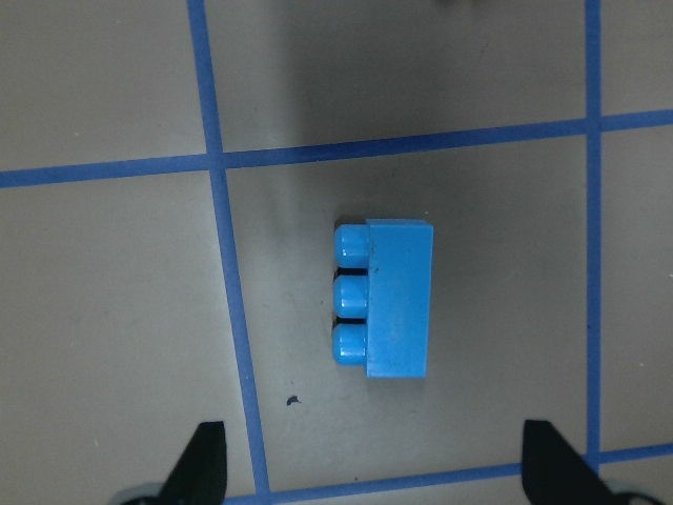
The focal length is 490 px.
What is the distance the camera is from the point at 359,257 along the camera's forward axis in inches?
11.43

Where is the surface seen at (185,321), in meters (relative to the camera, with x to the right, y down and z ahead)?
(-0.101, 0.044, 0.320)

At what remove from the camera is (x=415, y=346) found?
0.298 m

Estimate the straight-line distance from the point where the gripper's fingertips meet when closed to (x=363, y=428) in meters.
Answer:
0.194

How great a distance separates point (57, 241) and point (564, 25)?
0.339 m

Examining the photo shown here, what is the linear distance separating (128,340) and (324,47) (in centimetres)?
22.3

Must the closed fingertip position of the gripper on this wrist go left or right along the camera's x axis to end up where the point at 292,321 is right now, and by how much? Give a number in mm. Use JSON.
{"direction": "left", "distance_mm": 43}

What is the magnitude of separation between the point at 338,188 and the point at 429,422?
176 mm

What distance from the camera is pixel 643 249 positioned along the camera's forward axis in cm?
32.7

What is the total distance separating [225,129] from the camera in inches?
11.70

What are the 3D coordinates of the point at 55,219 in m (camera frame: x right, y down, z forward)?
(-0.176, -0.022, 0.302)

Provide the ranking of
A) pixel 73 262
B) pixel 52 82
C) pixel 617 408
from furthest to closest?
pixel 617 408 → pixel 73 262 → pixel 52 82

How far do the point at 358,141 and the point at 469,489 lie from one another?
0.262m

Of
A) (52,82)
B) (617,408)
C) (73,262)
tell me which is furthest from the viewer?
(617,408)

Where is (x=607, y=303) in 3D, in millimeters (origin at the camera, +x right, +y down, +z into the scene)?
(183, 33, 333)

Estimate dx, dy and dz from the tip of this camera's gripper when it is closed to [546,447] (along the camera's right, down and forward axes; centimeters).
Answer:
(4.2, -0.6, -3.1)

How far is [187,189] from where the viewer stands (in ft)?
0.994

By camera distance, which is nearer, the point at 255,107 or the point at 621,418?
the point at 255,107

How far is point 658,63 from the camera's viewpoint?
0.303 m

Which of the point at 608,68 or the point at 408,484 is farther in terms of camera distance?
the point at 408,484

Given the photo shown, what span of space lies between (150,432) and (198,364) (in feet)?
0.199

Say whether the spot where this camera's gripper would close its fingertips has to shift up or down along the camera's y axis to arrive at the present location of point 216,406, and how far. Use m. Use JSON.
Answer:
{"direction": "down", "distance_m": 0.046}

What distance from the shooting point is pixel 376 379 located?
33.6 centimetres

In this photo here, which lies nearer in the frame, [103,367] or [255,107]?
[255,107]

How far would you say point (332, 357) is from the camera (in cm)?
33.1

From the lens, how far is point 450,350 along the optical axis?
334 millimetres

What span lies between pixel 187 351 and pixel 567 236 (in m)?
0.263
